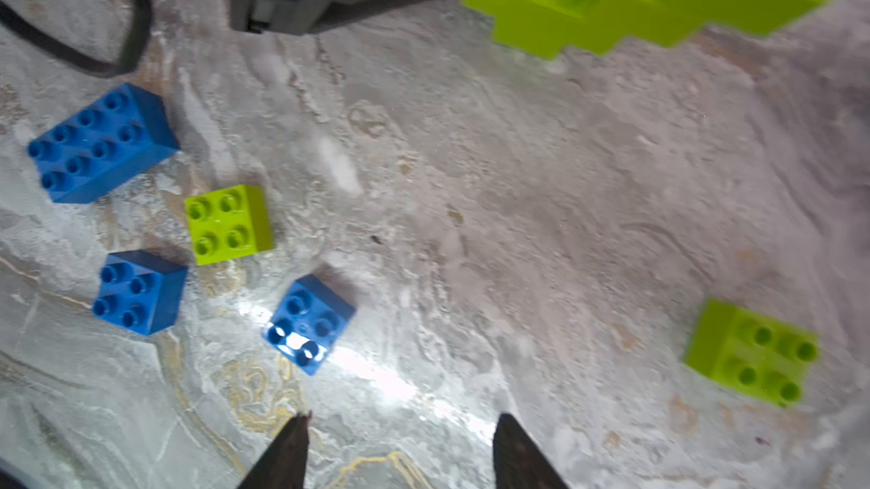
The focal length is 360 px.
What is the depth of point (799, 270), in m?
0.16
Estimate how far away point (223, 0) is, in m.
0.19
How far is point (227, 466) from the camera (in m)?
0.20
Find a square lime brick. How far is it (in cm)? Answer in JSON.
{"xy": [751, 352], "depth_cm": 14.7}
